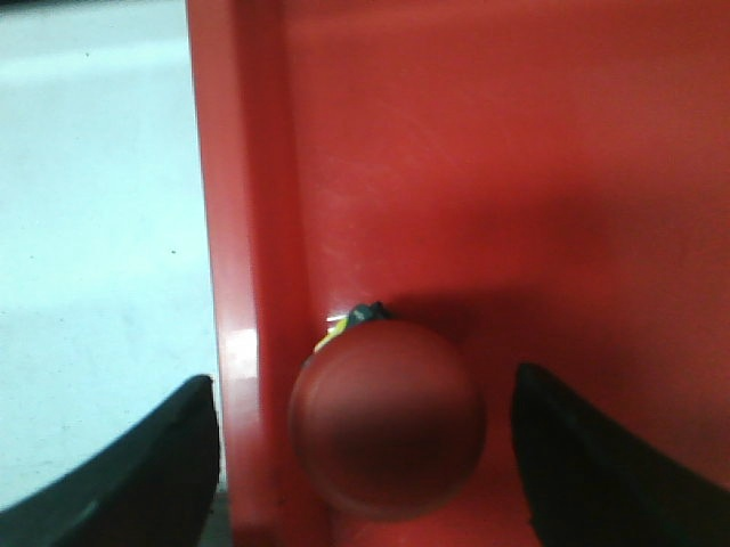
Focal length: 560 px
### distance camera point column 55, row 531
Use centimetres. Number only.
6.4

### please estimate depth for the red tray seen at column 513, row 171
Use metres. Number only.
0.184

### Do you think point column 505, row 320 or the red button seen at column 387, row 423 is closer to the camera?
red button seen at column 387, row 423

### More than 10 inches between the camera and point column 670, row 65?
no

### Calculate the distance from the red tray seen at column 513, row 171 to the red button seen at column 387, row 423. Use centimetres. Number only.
10.6

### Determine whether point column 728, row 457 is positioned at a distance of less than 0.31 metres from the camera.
yes

